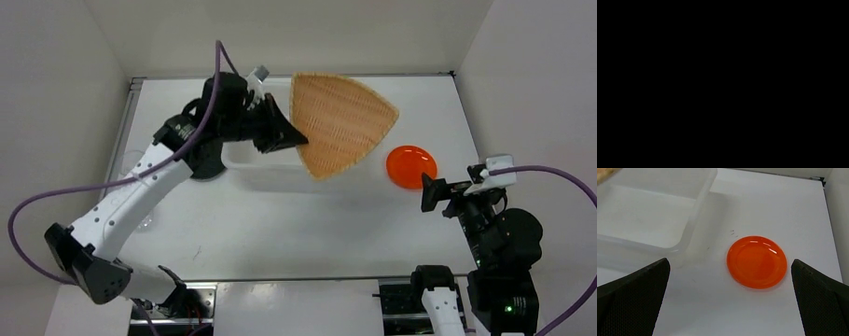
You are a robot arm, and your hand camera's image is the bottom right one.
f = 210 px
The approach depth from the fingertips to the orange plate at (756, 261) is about 0.214 metres.
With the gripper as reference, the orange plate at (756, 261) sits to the right.
